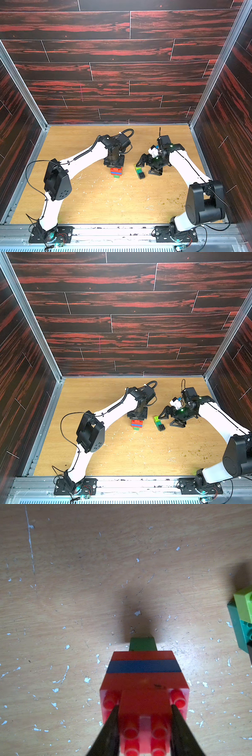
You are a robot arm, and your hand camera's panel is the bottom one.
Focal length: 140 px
The estimated depth of the table @ (44, 612) from the camera is 7.3in.
The estimated distance from the point at (47, 612) to the point at (240, 602) is 8.8in.
Seen from the camera, the point at (240, 602) lies at a depth of 5.5in.
The camera's distance to the point at (130, 618) comes out to 7.0in.
